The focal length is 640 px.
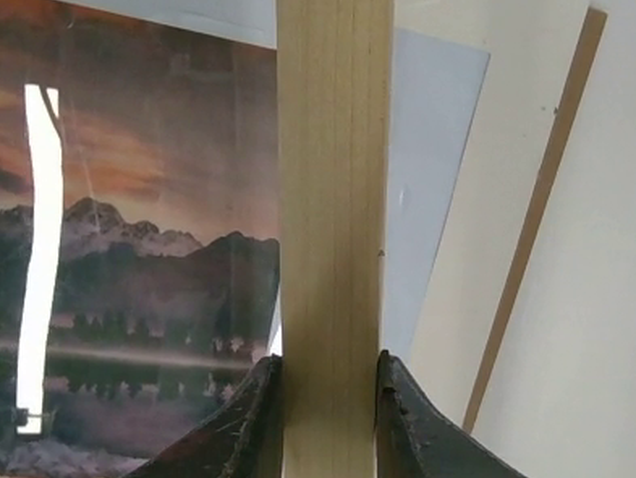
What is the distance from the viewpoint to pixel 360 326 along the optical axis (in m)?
0.14

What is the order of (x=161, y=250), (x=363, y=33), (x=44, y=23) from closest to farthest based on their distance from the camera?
(x=363, y=33) → (x=44, y=23) → (x=161, y=250)

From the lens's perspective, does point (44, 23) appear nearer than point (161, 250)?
Yes

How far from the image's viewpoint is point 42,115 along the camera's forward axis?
24.1 centimetres

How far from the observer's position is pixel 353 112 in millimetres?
125

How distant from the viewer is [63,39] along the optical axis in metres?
0.24

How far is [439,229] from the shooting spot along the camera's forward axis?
282 millimetres

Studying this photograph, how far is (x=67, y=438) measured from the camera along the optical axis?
10.82 inches

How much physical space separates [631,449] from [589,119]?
18.9 centimetres

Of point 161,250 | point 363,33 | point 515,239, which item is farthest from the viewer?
point 515,239

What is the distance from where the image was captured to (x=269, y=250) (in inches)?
10.63

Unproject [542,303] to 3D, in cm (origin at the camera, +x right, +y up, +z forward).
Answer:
(11.0, -3.2, 30.3)

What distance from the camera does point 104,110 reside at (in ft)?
0.80

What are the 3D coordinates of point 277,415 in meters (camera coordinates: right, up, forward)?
(-0.008, -0.035, 0.123)

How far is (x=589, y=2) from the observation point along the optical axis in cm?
26.8

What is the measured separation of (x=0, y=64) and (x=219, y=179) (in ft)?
0.28

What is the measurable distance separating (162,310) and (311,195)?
0.16 meters

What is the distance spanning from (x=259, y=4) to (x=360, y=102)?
0.454 ft

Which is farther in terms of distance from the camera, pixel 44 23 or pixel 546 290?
pixel 546 290

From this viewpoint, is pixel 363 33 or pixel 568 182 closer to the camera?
pixel 363 33

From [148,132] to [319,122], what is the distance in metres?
0.14

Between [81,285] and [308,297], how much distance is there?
0.511 feet

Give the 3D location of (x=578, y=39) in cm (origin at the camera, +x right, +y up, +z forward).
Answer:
(11.2, 8.5, 27.2)
